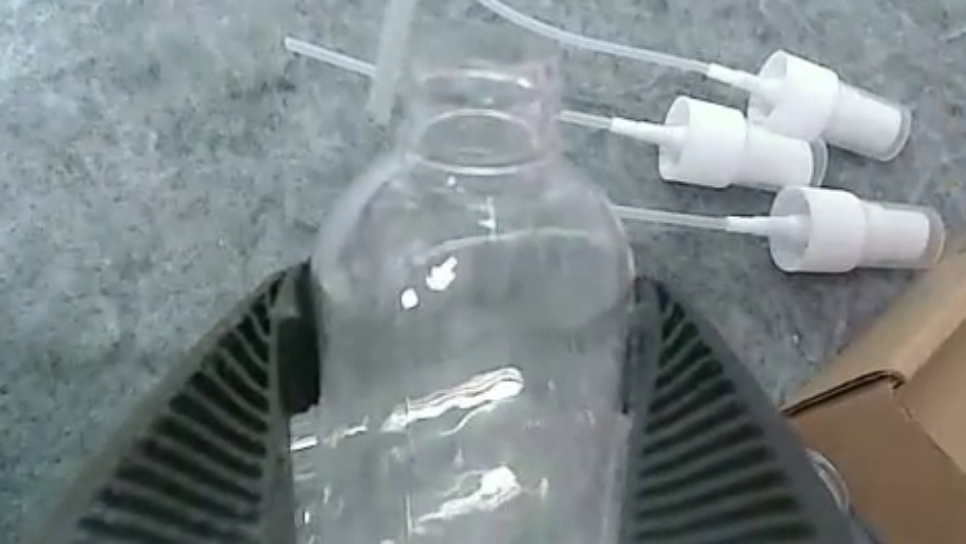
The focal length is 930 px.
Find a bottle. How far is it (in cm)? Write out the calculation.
Location: (472, 262)
Edges: (322, 334), (625, 334)
Size in the image = 625 − 322 = 303 px
Actual size ≈ 4.4 cm
Depth = focal length × actual size / size in the image = 930 × 4.4 / 303 = 13.5 cm
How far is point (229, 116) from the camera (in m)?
0.23
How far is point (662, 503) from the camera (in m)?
0.09
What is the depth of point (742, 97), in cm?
26.2
